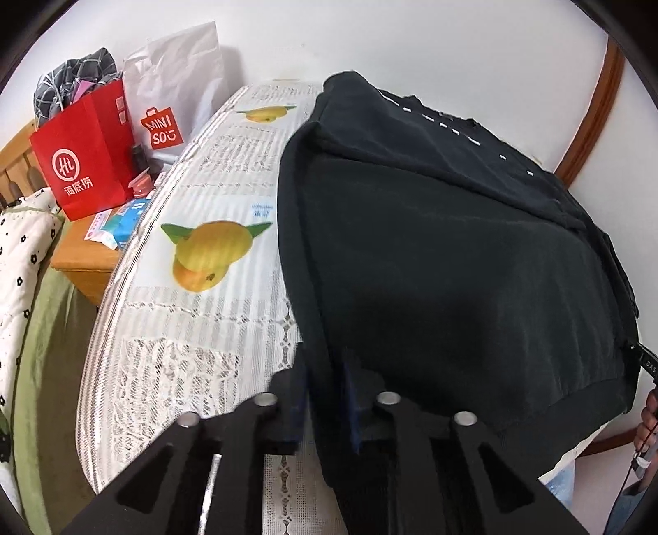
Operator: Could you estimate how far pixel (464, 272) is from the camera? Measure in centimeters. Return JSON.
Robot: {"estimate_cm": 16.2}
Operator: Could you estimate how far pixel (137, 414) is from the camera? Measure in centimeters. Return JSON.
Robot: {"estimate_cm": 9.2}
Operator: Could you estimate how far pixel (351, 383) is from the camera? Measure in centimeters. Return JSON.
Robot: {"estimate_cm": 8.7}
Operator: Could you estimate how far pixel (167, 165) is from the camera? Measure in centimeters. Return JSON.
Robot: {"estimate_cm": 42.8}
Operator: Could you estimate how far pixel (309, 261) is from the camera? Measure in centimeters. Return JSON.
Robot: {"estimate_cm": 15.0}
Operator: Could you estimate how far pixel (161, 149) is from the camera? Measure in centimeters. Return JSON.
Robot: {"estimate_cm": 39.0}
